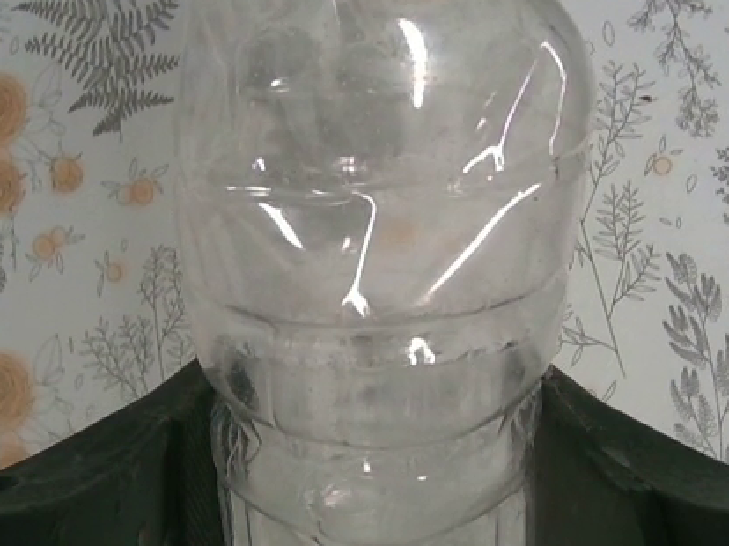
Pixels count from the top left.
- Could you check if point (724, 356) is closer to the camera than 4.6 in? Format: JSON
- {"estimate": false}
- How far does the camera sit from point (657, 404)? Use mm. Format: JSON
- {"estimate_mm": 295}
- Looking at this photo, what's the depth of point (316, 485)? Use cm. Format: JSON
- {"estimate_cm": 9.2}
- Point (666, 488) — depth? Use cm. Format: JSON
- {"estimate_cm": 7.1}
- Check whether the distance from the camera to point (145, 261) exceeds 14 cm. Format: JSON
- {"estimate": true}
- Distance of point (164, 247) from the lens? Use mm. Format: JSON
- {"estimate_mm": 341}
